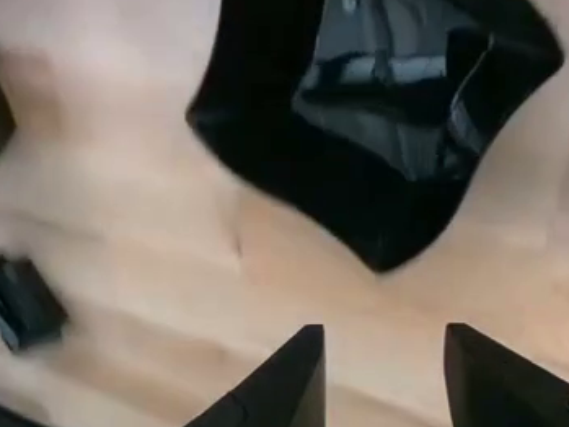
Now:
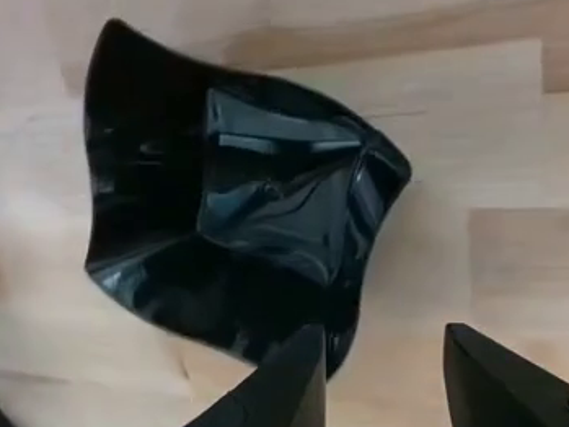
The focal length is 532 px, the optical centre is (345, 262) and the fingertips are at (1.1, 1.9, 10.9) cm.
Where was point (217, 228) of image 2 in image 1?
[314, 103]
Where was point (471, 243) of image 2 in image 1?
out of view
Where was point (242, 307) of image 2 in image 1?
[325, 190]
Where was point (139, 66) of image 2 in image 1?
out of view
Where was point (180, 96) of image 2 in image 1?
out of view
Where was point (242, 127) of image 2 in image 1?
out of view
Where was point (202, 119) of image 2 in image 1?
out of view
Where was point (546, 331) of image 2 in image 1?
out of view
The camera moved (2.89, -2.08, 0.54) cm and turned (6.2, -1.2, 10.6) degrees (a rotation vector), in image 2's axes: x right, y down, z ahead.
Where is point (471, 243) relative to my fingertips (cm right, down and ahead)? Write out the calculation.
In image 1: out of view, so can't triangulate
Depth by eye ≈ 15.8 cm
Right of the camera = (x - centre x) × depth / focal length = (471 - 345) × 15.8 / 532 = 3.7 cm
Down from the camera = (y - centre y) × depth / focal length = (243 - 262) × 15.8 / 532 = -0.6 cm
Offset = (right, down, depth) - fingertips = (3.7, -0.6, 15.8) - (1.1, 1.9, 10.9) = (2.6, -2.5, 4.9) cm
Between the fingers? no
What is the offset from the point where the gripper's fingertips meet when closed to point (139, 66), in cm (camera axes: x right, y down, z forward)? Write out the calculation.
In image 1: out of view, so can't triangulate
Depth by eye ≈ 13.3 cm
Right of the camera = (x - centre x) × depth / focal length = (139 - 345) × 13.3 / 532 = -5.2 cm
Down from the camera = (y - centre y) × depth / focal length = (66 - 262) × 13.3 / 532 = -4.9 cm
Offset = (right, down, depth) - fingertips = (-5.2, -4.9, 13.3) - (1.1, 1.9, 10.9) = (-6.3, -6.8, 2.4) cm
Between the fingers? no
